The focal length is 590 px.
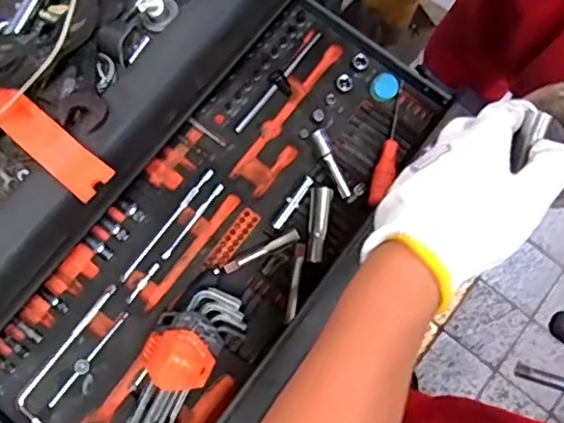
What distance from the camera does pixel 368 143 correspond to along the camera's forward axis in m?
0.65

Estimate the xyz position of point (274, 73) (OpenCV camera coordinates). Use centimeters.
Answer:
(-0.8, -15.2, 64.9)

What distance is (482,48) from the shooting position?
99.7 cm

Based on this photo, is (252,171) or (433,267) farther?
(252,171)

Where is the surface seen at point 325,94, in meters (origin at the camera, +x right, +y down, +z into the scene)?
(0.048, -0.128, 0.641)

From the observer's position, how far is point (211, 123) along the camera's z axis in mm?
641

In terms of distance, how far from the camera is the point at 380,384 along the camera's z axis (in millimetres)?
304

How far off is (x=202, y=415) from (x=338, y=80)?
37.8cm

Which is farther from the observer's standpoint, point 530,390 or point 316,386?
point 530,390

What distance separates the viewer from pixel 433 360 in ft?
4.47

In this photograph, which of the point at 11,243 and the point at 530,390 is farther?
the point at 530,390

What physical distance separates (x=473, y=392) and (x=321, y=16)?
1.01 m

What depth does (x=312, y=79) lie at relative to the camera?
26.42 inches

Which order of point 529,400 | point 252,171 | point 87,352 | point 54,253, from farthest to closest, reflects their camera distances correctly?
point 529,400 > point 252,171 > point 87,352 > point 54,253

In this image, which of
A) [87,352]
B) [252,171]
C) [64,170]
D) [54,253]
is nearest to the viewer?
[64,170]

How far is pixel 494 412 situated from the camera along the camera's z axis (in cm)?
86.5

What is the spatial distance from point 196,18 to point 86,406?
1.239 feet

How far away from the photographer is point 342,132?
64.8 cm

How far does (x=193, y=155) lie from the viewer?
0.63 metres

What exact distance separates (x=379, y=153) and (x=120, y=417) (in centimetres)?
38.3

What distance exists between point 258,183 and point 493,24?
1.706ft

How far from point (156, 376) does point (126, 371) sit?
0.173 feet

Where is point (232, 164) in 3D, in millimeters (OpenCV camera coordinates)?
(-53, -50, 623)
